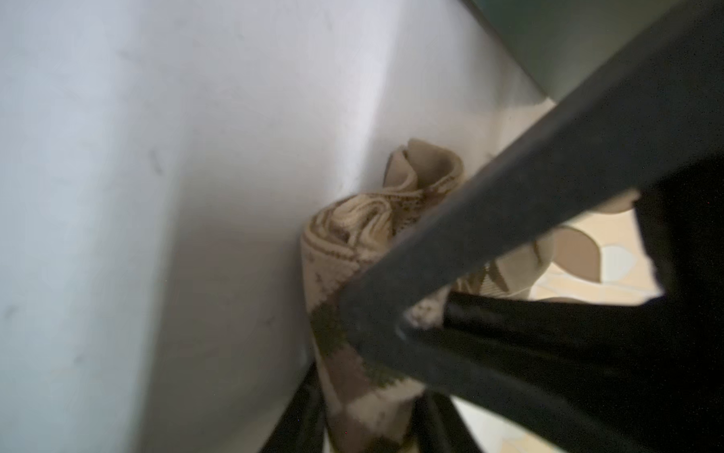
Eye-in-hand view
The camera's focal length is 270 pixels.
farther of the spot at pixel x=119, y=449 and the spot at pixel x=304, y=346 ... The spot at pixel x=304, y=346.
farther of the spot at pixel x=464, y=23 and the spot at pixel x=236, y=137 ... The spot at pixel x=464, y=23.
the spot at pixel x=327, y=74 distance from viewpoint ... 3.0 inches.
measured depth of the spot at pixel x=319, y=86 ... 2.9 inches.
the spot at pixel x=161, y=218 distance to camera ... 2.2 inches.
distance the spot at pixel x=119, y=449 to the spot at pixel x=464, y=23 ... 6.9 inches.
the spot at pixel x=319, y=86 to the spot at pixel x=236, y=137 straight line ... 1.1 inches.
